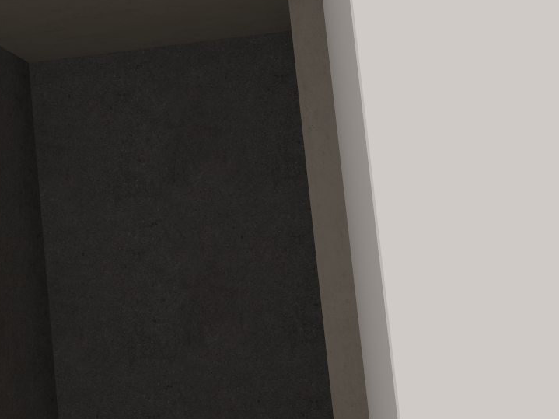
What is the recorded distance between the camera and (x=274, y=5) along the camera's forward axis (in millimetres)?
3803

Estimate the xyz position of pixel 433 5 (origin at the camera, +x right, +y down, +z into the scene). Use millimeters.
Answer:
(99, -130, 439)

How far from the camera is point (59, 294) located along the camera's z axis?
170 inches

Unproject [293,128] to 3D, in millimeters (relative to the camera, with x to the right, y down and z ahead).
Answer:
(87, -500, 4251)

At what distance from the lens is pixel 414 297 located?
432mm

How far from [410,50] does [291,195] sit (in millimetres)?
3794

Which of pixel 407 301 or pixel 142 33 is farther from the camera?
pixel 142 33

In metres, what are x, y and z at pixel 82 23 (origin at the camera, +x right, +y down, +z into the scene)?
(-1.08, -1.02, 3.77)

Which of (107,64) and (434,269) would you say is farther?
(107,64)

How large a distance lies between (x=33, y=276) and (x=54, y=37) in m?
1.40

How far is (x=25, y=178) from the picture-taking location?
164 inches

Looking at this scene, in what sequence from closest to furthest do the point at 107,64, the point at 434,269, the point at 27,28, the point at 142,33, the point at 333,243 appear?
the point at 434,269 → the point at 333,243 → the point at 27,28 → the point at 142,33 → the point at 107,64

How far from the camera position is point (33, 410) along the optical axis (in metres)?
3.95

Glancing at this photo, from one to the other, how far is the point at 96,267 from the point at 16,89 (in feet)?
3.88

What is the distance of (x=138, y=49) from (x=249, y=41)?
70 cm

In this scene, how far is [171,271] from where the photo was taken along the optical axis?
14.0 ft

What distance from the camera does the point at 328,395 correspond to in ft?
13.7

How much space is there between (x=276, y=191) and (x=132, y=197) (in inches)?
35.4

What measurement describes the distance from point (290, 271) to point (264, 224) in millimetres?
330

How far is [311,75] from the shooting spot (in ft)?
11.3

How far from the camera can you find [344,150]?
0.81 m

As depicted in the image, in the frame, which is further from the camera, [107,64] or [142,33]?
[107,64]

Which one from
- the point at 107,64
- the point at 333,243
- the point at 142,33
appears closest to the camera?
the point at 333,243
